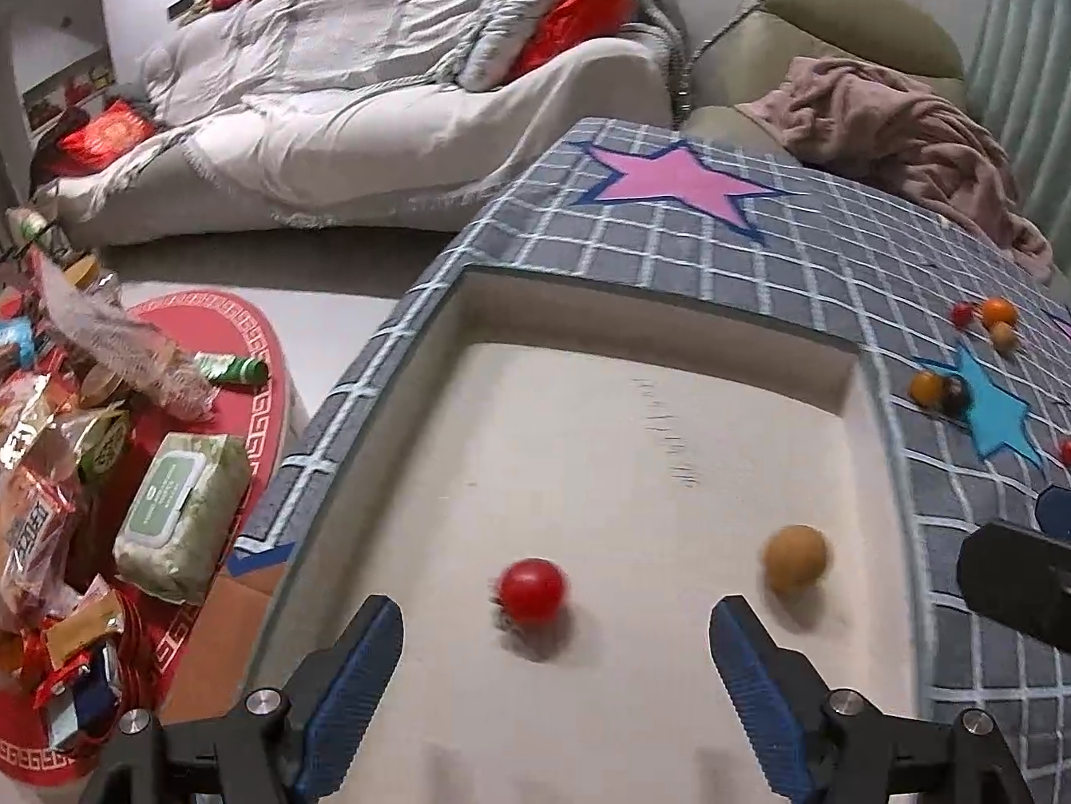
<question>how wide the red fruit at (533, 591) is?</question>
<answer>0.9 inches</answer>
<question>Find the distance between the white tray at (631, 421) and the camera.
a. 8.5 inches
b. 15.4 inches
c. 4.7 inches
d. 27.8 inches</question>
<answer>a.</answer>
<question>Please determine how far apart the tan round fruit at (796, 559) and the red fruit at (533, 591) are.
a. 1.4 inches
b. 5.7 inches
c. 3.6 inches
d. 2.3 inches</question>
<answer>c.</answer>
